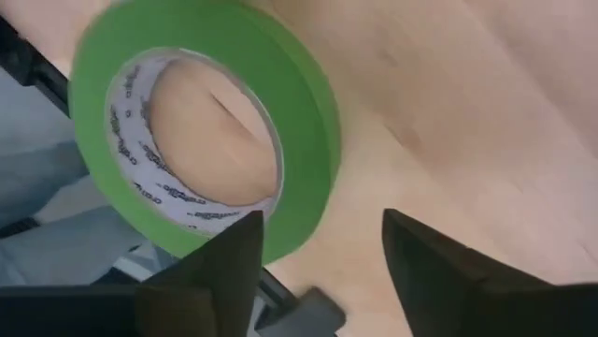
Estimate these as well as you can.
- How far ahead of your fingertips is the green tape roll at column 148, row 32, counting only the way the gripper faces?
- 1.0 inches.
- In the tool frame, what's the up-or-down component of the offset to the green tape roll at column 148, row 32 from the tool axis?
- 2.5 inches up.
- How far must the arm move sideways so the gripper is aligned with the green tape roll at column 148, row 32?
- 2.5 inches to the left.
